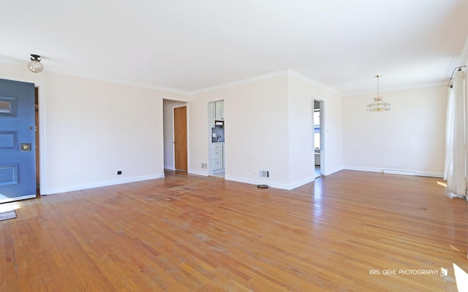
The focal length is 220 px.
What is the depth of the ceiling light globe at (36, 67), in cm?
378.1
